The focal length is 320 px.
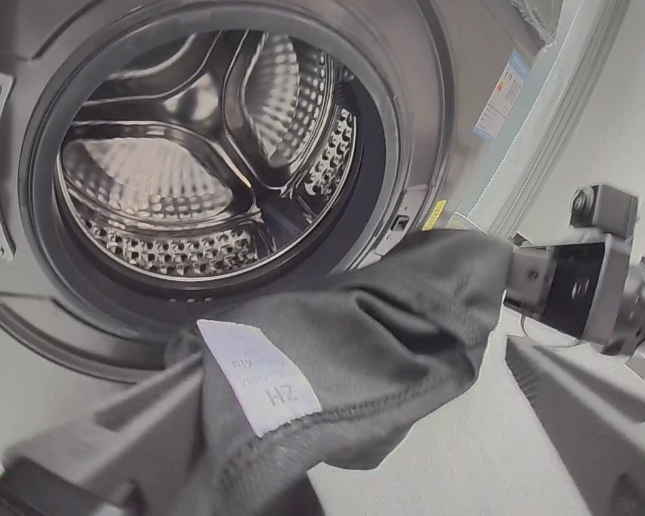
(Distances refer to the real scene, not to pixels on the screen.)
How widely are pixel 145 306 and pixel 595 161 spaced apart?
2.440 meters

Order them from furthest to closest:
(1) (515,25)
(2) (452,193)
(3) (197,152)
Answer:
(3) (197,152)
(2) (452,193)
(1) (515,25)

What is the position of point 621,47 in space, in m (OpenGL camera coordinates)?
(1.999, 1.298, -1.275)

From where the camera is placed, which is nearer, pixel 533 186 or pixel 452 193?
pixel 452 193

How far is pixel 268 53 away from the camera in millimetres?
439

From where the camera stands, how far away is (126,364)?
1.037 feet

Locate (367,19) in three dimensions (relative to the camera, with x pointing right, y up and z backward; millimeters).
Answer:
(30, 176, -196)

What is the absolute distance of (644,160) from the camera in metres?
1.363

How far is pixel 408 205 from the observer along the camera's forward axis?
0.367 metres

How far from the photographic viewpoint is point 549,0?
9.28 inches

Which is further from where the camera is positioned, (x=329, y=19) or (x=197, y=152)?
(x=197, y=152)

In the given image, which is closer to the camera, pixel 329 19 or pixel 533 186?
pixel 329 19

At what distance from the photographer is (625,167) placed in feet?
4.802

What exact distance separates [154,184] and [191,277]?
0.701 feet

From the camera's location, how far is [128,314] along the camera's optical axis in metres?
0.281

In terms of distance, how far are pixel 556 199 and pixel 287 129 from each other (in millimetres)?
2141

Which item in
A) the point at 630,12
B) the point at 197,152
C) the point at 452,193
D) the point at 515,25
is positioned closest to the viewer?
the point at 515,25

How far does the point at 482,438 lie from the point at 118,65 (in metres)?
0.948

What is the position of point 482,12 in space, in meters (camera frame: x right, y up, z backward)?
(0.146, 0.223, -0.218)

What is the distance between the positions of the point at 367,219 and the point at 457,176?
0.133 m

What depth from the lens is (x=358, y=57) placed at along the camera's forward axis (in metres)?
0.210

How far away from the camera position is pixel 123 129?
420mm

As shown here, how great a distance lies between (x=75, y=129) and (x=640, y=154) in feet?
8.501
